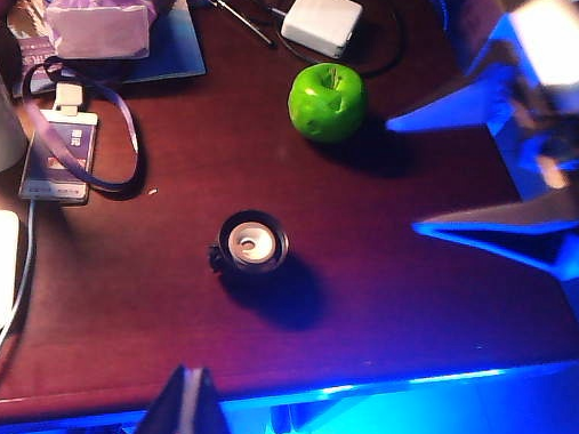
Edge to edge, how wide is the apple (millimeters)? 77 mm
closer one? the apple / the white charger the apple
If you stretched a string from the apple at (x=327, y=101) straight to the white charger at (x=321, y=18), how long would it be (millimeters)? 168 mm
